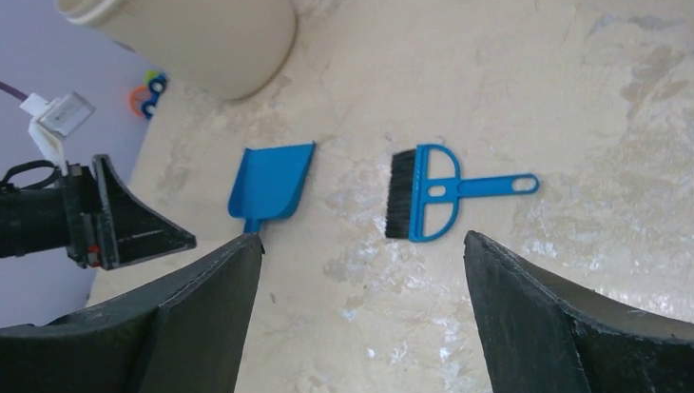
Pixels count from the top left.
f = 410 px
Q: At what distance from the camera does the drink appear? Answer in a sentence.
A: No drink in view, so I can't say.
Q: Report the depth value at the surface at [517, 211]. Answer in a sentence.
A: Along the camera's viewing axis, the surface at [517, 211] is 37.4 centimeters out.
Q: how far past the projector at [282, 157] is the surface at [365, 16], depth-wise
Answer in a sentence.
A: No projector in view, so I can't say.
